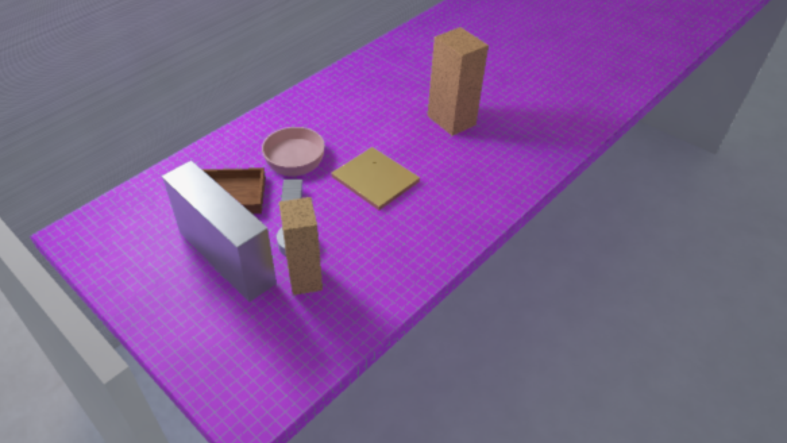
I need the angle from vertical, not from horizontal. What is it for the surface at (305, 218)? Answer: Roughly 90 degrees.
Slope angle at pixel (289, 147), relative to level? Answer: Roughly 0 degrees.
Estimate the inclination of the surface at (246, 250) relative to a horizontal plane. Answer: Roughly 89 degrees.
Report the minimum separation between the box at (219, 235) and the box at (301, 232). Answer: Roughly 0.018 meters.
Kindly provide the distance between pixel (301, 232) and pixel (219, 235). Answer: Roughly 0.111 meters.
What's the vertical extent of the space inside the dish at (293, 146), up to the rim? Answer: Roughly 0.021 meters.
